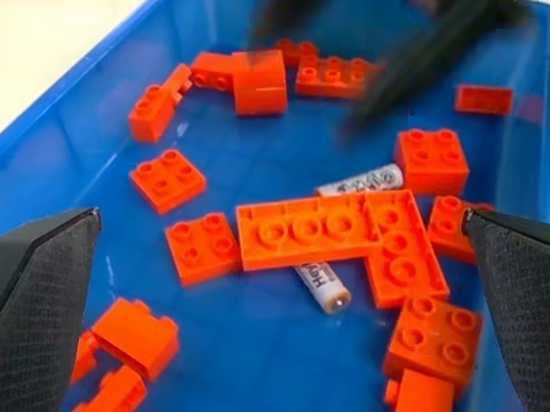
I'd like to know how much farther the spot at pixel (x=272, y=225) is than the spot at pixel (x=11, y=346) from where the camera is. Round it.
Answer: Approximately 18 centimetres.
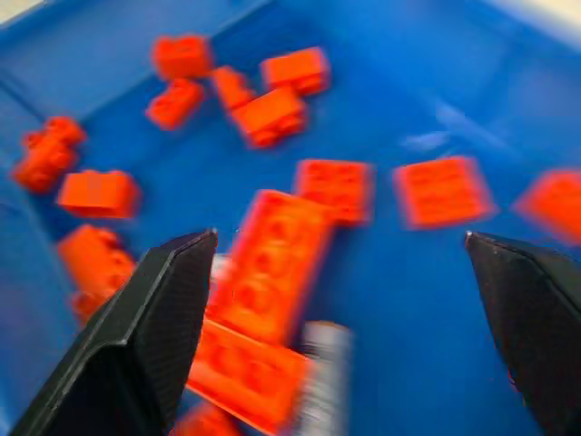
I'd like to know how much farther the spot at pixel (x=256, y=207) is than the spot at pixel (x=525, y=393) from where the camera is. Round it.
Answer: Approximately 8 centimetres.
